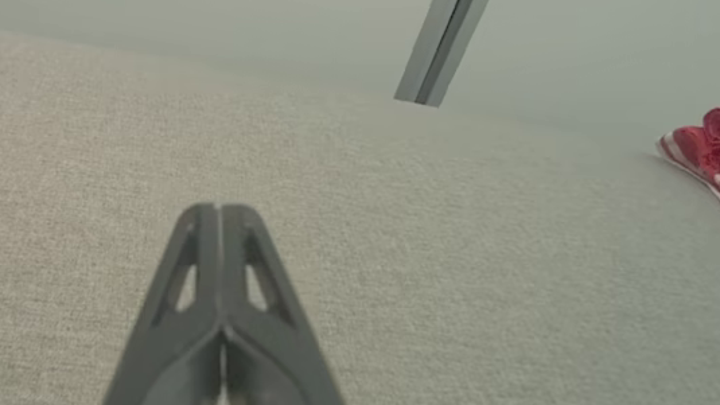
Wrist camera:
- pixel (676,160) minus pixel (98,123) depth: 23 cm
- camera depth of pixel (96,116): 33 cm
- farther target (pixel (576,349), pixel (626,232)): Pixel (626,232)
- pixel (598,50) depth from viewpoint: 84 cm
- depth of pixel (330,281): 27 cm
